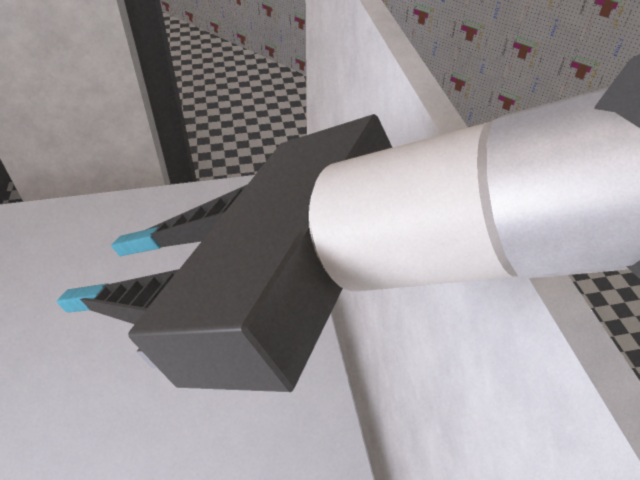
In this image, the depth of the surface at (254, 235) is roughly 7.8 inches.
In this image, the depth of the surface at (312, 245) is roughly 7.3 inches.
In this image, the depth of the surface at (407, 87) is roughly 15.3 inches.
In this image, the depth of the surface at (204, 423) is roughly 24.8 inches.
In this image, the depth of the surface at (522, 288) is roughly 10.4 inches.
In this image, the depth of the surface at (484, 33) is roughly 68.5 inches.
